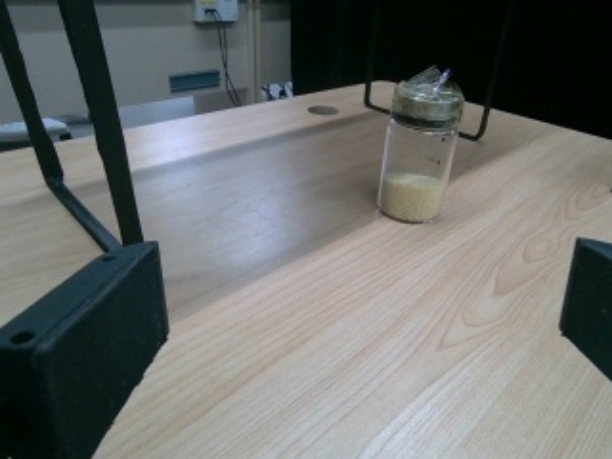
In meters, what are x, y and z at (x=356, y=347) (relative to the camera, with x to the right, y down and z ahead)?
(0.035, 0.080, 0.281)

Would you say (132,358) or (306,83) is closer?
(132,358)

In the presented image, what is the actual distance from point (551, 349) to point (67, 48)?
1.643 metres

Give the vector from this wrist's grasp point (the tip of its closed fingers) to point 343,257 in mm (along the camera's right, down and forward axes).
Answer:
(20, 17, 259)

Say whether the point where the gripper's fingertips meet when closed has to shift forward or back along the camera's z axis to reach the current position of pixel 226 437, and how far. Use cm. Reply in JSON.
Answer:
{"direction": "forward", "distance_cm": 10.9}

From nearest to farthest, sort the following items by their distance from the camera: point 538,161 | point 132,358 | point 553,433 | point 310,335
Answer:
point 132,358, point 553,433, point 310,335, point 538,161

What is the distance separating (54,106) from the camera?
4.825 feet

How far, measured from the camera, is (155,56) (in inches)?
63.41

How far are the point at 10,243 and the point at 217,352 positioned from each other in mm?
230

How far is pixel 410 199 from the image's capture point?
42.1 cm

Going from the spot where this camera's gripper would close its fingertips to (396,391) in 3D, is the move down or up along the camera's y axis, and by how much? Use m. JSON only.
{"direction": "down", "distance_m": 0.091}

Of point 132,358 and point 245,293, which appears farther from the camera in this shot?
point 245,293

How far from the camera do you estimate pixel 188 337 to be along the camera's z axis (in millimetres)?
283

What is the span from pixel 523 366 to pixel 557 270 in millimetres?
138

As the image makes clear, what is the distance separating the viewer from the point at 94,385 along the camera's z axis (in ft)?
0.230

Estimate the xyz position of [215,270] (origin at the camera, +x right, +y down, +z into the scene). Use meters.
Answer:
(-0.075, 0.034, 0.348)

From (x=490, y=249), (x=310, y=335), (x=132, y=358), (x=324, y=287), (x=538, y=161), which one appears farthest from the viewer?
(x=538, y=161)

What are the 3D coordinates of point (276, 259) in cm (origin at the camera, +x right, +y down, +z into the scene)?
(-2.6, 2.6, 36.6)

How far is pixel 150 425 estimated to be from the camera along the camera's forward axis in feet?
0.743

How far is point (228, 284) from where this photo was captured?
334mm

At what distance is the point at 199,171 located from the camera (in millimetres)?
519

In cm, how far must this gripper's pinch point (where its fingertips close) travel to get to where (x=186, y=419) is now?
17.1

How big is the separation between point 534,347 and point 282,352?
0.177 m

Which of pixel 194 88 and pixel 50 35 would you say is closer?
pixel 50 35

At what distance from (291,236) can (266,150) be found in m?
0.229

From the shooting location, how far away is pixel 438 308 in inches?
12.52
